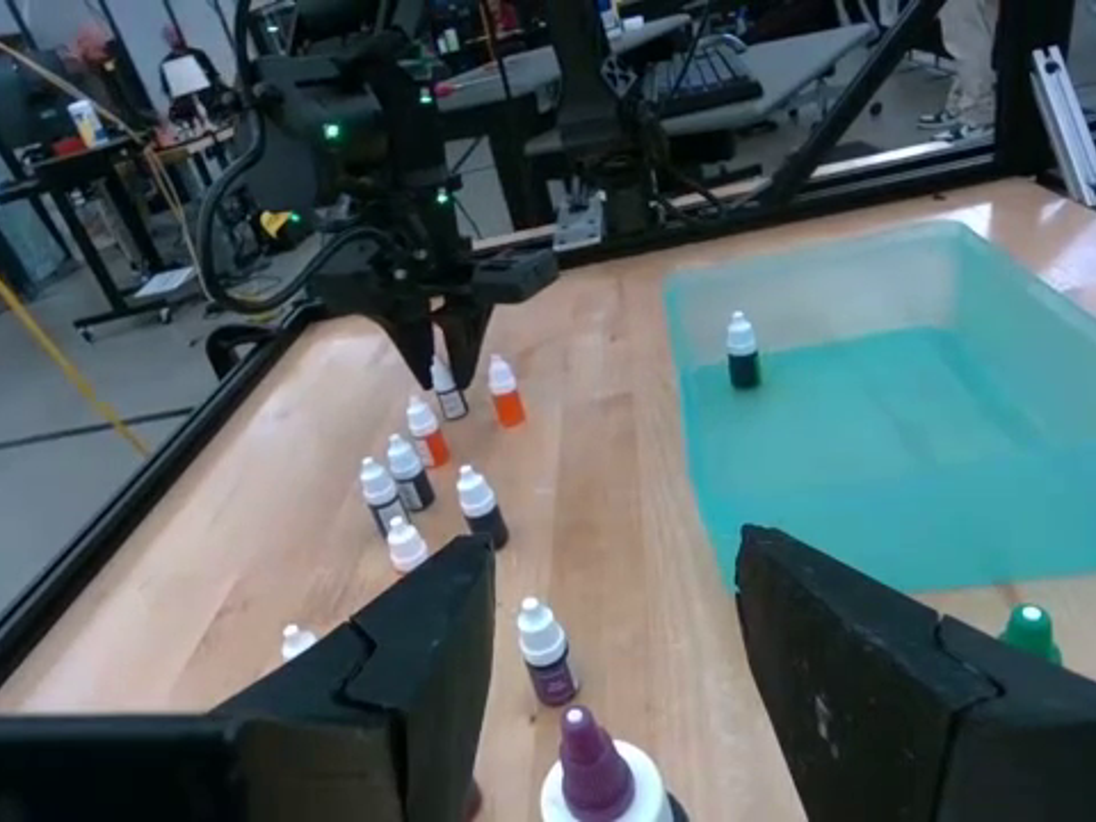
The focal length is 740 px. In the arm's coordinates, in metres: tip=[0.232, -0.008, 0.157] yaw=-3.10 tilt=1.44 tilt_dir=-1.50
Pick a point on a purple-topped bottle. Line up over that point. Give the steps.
Purple-topped bottle: pixel (592, 766)
Where the gripper would land: below the picture
Offset right in the picture ≈ -0.013 m
Offset up in the picture ≈ 0.009 m
Picture right, in the arm's axes = (cos(yaw), sin(yaw)) = (cos(-3.10), sin(-3.10)) = (-0.999, -0.042)
Picture up, in the arm's axes = (-sin(yaw), cos(yaw)) = (0.042, -0.999)
Move = offset right × picture right + offset up × picture up = -0.013 × (-0.999, -0.042) + 0.009 × (0.042, -0.999) = (0.013, -0.008) m
Target = tip + move = (0.232, -0.008) + (0.013, -0.008) = (0.245, -0.016) m
Length of the move = √(0.013² + (-0.008)²) = 0.015 m
Lined up to begin with (within 0.02 m)? 0.015 < 0.02, so yes
